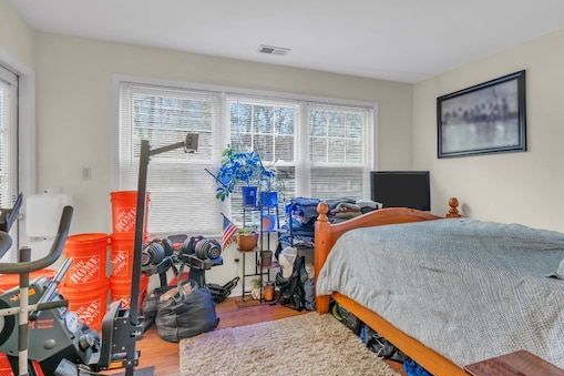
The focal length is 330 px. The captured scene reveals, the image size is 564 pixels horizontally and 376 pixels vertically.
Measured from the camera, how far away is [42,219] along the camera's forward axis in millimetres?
2588

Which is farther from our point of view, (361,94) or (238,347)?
(361,94)

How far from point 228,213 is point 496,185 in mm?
2658

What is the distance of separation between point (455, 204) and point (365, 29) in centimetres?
198

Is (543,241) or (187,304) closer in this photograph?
(543,241)

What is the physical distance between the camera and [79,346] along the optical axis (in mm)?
1808

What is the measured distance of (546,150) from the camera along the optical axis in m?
2.60

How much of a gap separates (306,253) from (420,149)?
6.43 ft

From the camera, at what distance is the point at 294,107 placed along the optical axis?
363cm

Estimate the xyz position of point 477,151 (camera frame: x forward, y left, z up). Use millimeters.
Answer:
(3247, -2013, 378)

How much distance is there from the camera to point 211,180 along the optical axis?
3360mm

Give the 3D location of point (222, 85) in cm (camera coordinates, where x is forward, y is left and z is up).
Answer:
(334, 58, 102)

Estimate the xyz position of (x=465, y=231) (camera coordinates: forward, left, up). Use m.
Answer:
(2.31, -1.34, -0.31)

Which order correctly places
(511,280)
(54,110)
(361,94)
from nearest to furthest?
(511,280) < (54,110) < (361,94)

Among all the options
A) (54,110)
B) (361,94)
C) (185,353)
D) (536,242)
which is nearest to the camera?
(536,242)

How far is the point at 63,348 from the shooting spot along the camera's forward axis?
67.5 inches

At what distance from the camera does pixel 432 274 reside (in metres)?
1.72

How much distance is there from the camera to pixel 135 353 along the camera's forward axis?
191 centimetres

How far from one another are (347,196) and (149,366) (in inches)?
99.4

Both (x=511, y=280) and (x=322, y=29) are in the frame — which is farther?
(x=322, y=29)

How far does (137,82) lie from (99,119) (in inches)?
18.3

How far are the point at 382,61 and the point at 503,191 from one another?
1.74 metres

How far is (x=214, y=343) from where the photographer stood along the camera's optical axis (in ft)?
7.99
